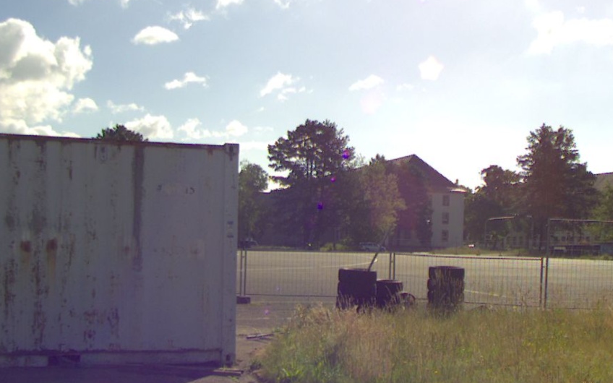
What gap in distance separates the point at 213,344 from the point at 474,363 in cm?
305

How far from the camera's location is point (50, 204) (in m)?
8.14

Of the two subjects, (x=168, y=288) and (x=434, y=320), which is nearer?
(x=168, y=288)

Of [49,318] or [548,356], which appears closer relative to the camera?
[548,356]

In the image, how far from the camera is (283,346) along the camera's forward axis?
880 centimetres

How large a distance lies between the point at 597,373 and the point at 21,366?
6.05 meters

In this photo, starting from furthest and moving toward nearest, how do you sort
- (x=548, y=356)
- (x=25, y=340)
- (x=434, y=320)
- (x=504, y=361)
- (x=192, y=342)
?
(x=434, y=320), (x=192, y=342), (x=25, y=340), (x=504, y=361), (x=548, y=356)

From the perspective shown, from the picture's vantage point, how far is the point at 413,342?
8162 mm

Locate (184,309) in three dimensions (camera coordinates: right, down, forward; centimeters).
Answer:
(-147, 136, 849)

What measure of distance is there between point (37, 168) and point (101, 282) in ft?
4.69

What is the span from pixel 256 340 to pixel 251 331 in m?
0.98

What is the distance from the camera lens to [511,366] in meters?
7.50

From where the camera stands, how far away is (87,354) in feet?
26.7

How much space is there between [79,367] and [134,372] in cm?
69

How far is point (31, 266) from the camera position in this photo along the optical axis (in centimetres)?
802

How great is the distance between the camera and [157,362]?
804 cm

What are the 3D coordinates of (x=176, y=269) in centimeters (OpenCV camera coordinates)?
(-156, 89, 848)

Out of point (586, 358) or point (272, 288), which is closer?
point (586, 358)

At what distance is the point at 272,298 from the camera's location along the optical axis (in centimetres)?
1704

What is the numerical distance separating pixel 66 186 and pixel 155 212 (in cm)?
106

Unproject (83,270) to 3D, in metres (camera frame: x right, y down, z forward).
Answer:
(-2.59, 0.89, 8.20)

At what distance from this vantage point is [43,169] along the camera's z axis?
318 inches

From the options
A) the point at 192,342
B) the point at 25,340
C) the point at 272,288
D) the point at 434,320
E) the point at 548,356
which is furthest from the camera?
the point at 272,288
